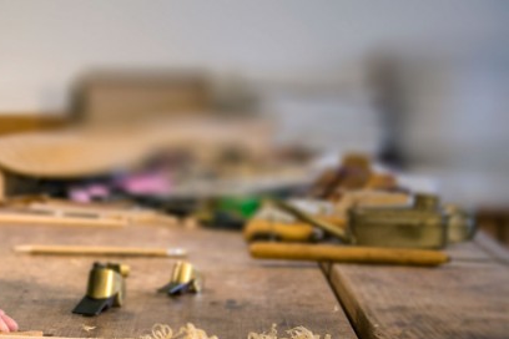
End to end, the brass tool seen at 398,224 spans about 0.164 meters.
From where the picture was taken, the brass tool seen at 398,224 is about 1.089 meters away.
